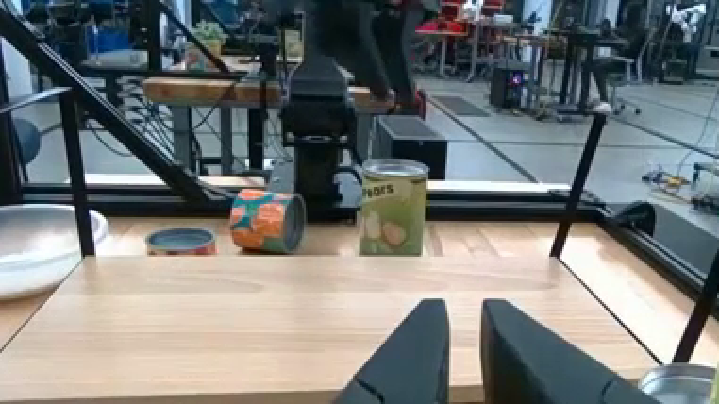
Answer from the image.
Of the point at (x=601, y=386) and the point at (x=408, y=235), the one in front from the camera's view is the point at (x=601, y=386).
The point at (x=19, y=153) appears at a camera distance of 740 mm.
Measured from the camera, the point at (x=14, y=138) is 728 mm away.
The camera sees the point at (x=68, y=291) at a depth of 458 mm.
